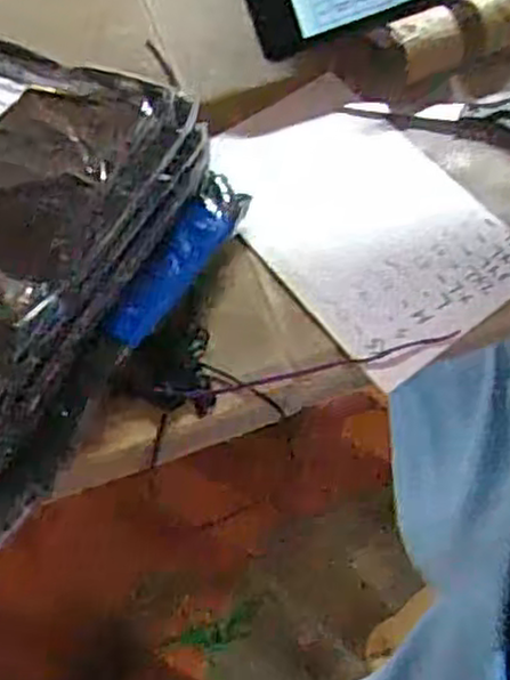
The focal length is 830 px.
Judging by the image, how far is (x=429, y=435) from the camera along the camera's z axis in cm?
75.9

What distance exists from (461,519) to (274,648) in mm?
559

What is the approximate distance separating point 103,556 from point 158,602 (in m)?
0.10

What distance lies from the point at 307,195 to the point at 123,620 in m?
0.78

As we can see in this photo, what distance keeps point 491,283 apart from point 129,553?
2.504 feet

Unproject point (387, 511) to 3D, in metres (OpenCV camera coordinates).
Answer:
(0.185, 0.239, 1.154)

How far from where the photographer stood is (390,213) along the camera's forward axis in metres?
0.54

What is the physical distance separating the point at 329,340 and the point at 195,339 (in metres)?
0.08

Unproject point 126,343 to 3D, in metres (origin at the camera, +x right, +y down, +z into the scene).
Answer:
(-0.073, 0.002, 0.476)

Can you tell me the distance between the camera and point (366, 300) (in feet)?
1.67

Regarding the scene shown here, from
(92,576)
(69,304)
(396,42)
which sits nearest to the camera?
(69,304)

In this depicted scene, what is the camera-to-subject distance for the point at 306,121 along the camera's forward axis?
57.7 centimetres

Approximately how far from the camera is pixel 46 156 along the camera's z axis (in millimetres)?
465

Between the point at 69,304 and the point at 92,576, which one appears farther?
the point at 92,576

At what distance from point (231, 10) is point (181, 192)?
0.620ft

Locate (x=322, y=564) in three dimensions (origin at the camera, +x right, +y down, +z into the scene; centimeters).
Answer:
(9.4, 31.1, 115.7)

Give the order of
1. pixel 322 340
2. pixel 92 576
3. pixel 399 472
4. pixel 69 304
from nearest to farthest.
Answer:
1. pixel 69 304
2. pixel 322 340
3. pixel 399 472
4. pixel 92 576

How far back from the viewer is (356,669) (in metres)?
1.16

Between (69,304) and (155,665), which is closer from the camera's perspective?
(69,304)

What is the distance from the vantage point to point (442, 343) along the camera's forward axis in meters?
0.49

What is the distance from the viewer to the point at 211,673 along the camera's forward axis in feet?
3.74

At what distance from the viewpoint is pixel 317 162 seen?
564 mm
